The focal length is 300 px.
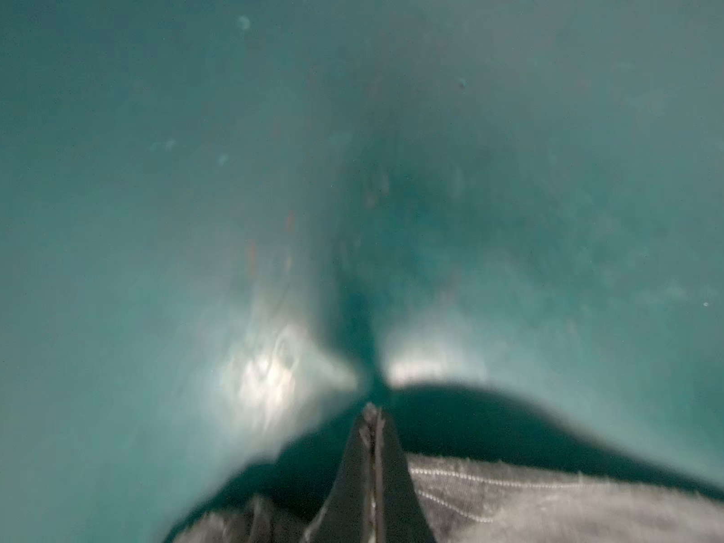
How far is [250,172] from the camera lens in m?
0.090

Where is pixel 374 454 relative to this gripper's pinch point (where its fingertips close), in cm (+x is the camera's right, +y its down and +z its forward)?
(0.2, -0.2, -1.1)

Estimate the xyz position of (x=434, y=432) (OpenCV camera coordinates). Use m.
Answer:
(0.027, 0.055, 0.112)

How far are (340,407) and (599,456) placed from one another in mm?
98

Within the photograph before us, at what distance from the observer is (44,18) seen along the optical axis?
0.082 metres

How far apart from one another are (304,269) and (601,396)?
112 mm

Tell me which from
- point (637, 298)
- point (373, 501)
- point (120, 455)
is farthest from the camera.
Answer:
point (120, 455)

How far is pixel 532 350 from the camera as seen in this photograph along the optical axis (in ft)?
0.334

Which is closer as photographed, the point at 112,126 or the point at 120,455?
the point at 112,126

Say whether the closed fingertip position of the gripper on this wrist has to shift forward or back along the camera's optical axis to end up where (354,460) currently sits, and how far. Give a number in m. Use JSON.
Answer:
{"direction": "back", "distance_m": 0.020}

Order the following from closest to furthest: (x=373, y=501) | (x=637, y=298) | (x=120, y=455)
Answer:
(x=373, y=501), (x=637, y=298), (x=120, y=455)

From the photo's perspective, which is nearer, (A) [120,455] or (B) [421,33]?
(B) [421,33]

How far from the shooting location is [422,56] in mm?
80

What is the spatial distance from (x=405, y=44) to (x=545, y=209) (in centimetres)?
5.9

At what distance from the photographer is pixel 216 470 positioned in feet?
0.399

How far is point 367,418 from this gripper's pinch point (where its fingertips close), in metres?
0.006

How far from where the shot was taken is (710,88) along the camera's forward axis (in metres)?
0.079

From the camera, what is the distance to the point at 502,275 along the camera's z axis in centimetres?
9.5

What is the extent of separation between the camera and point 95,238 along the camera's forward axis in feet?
0.322

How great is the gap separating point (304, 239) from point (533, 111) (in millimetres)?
74

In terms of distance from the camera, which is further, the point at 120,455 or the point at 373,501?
the point at 120,455

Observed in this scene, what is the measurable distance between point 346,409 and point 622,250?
10.3 centimetres

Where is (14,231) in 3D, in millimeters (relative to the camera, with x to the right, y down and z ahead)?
(-109, -12, 99)

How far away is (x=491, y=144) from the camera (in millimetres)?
85

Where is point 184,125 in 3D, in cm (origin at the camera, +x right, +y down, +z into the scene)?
(-5.1, -3.9, 8.8)

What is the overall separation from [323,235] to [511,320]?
2.62 inches

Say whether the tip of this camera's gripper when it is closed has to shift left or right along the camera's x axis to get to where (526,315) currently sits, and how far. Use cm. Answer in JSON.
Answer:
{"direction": "right", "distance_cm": 5.2}
